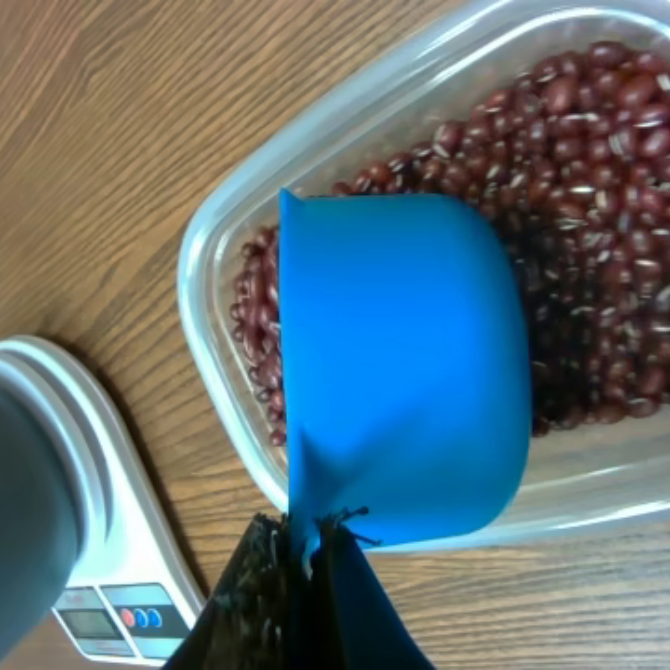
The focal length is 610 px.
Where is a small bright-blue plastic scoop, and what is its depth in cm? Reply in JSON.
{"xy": [401, 313], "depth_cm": 11.7}
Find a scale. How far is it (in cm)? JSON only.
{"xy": [127, 607], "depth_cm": 36.2}
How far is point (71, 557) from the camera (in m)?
0.319
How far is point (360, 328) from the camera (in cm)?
11.5
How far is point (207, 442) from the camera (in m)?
0.311
